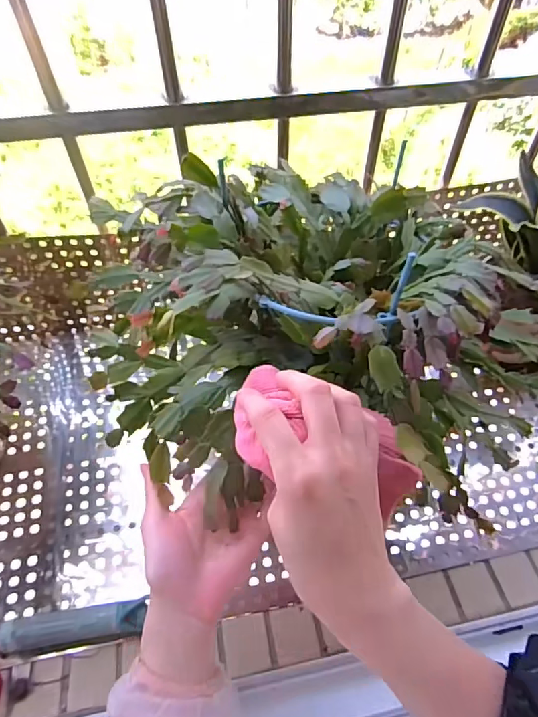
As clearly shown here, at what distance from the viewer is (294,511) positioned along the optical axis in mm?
275

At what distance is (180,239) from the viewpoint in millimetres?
367

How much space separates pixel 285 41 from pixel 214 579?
487 millimetres

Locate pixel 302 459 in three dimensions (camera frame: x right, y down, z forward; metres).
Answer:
(0.020, 0.059, 0.280)

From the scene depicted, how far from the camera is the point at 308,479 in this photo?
27.3 cm

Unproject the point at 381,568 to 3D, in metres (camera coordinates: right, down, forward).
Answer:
(0.069, 0.128, 0.291)

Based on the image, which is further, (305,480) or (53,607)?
(53,607)

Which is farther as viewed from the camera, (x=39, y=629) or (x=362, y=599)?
(x=39, y=629)

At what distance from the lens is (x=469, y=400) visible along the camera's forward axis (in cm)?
43.1

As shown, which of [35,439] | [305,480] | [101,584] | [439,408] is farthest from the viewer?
[35,439]

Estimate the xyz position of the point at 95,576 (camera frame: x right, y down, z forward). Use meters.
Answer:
(-0.189, 0.243, 0.548)

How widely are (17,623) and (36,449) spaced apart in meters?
0.211

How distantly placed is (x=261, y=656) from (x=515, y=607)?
0.275 m

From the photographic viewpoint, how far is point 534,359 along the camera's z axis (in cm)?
45.8

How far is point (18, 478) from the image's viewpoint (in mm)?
619

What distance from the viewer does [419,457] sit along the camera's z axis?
33.8 centimetres

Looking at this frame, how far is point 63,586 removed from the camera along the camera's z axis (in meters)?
0.541

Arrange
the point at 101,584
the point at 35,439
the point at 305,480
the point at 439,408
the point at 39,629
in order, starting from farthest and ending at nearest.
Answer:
the point at 35,439
the point at 101,584
the point at 39,629
the point at 439,408
the point at 305,480

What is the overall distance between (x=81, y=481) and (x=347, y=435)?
42.0 centimetres

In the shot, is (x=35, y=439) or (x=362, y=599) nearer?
(x=362, y=599)

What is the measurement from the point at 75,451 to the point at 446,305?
1.591 ft

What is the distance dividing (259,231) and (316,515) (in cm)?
25.5

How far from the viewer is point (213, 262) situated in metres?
0.373
